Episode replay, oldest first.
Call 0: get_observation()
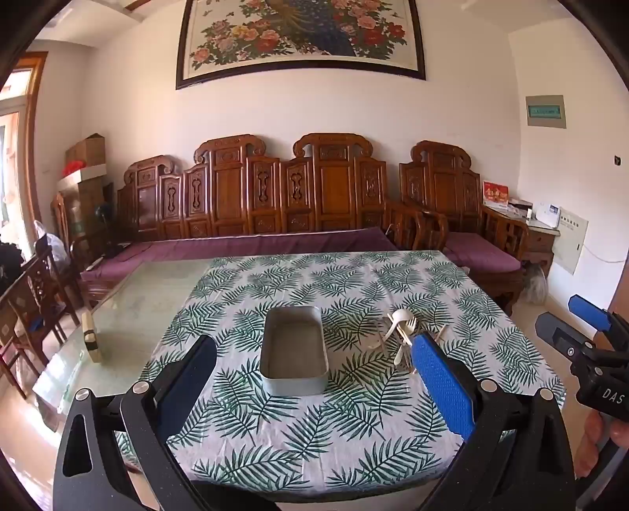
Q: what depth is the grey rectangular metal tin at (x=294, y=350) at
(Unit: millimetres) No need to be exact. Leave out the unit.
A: 497
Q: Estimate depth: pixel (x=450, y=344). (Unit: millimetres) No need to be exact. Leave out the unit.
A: 482
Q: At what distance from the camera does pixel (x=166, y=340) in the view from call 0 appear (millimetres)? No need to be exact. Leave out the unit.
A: 506
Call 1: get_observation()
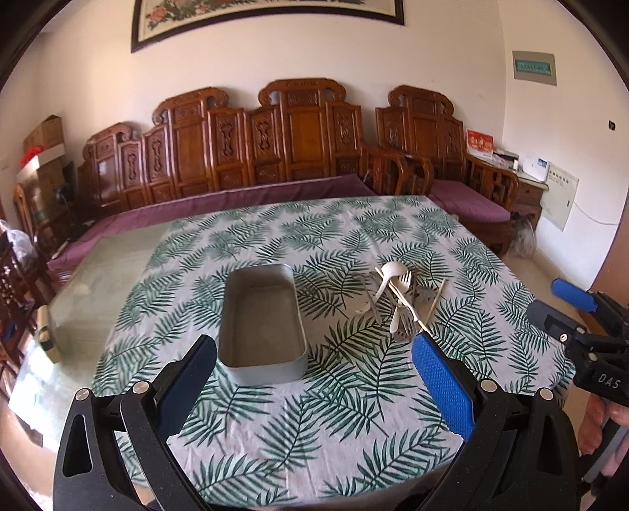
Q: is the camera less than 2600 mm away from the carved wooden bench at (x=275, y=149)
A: yep
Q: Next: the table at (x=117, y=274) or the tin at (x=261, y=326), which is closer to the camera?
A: tin
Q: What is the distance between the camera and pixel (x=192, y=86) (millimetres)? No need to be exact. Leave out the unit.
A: 1036
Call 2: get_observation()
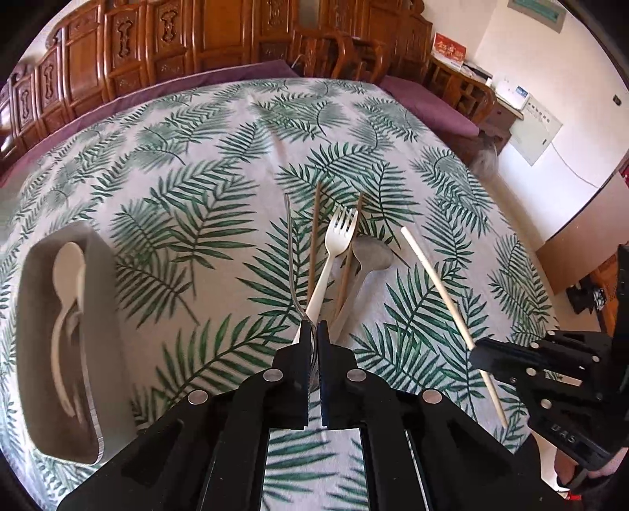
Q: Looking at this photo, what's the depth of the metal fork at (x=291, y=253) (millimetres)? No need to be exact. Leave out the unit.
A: 224
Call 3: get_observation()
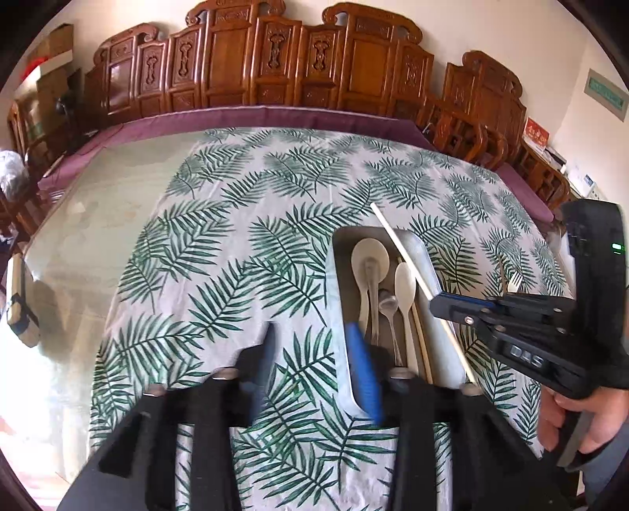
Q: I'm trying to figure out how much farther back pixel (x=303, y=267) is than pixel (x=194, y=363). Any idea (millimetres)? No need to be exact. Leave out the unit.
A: 89
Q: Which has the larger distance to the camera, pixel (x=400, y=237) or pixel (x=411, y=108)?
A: pixel (x=411, y=108)
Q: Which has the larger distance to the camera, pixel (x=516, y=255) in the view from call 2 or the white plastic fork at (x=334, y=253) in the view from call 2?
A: pixel (x=516, y=255) in the view from call 2
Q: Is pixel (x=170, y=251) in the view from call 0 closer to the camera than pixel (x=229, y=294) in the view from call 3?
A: nope
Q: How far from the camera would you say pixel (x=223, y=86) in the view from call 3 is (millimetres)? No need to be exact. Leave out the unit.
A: 907
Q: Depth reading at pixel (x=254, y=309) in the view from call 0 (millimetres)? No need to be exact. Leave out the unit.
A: 634
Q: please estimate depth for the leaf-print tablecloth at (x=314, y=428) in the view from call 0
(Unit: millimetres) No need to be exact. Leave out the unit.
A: 333
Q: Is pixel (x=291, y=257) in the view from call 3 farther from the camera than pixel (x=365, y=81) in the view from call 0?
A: nope
